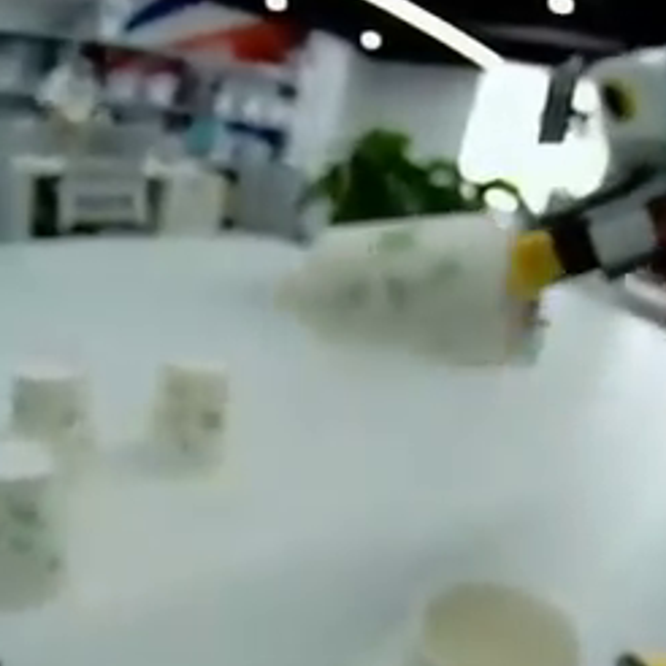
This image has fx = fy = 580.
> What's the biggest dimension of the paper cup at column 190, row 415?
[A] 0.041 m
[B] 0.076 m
B
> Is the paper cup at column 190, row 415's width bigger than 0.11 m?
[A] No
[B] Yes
A
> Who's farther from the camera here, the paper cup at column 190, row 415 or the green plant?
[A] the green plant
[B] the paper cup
A
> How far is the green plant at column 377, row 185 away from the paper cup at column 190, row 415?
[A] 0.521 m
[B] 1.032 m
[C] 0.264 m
A
